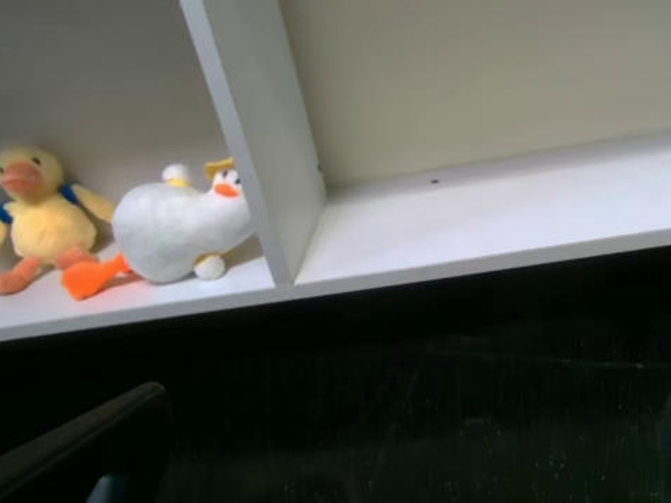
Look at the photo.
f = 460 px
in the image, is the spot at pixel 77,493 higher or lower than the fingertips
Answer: lower
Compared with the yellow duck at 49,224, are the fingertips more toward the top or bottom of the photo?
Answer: bottom
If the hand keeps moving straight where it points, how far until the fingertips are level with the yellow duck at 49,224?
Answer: approximately 30 cm
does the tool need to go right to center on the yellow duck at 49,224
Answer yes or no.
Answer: no
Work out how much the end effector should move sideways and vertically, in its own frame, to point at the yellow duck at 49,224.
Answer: left: 32 cm / down: 9 cm
